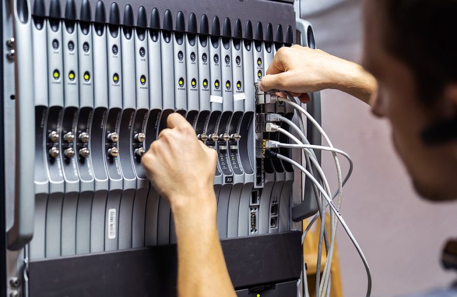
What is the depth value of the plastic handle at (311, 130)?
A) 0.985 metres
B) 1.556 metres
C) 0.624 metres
B
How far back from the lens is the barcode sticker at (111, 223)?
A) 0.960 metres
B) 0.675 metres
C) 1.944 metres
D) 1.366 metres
D
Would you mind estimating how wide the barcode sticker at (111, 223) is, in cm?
1.2 centimetres.
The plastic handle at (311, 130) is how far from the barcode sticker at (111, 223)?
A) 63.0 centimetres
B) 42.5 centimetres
B
